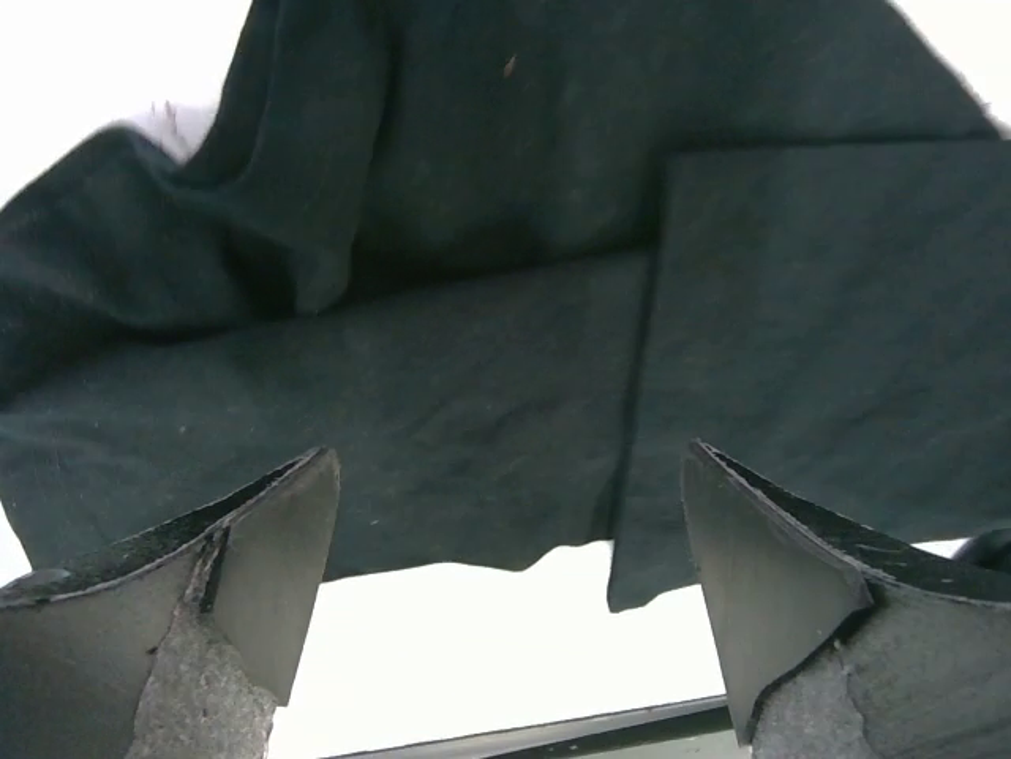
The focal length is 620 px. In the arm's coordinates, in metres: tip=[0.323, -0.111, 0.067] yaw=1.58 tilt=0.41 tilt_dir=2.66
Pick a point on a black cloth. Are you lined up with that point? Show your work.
Black cloth: pixel (496, 249)
Spot straight below the gripper: (480, 374)
Error right in the image ≈ 0.006 m
Error up in the image ≈ 0.037 m
Image right, in the arm's axes = (cos(yaw), sin(yaw)) = (cos(1.58), sin(1.58)) = (-0.009, 1.000)
Image up, in the arm's axes = (-sin(yaw), cos(yaw)) = (-1.000, -0.009)
Move = error right × image right + error up × image up = 0.006 × (-0.009, 1.000) + 0.037 × (-1.000, -0.009) = (-0.037, 0.006) m
Goal = tip + move = (0.323, -0.111) + (-0.037, 0.006) = (0.286, -0.105) m
Distance to move = √((-0.037)² + 0.006²) = 0.037 m
Lined up (within 0.02 m)? 0.037 ≥ 0.02, so no
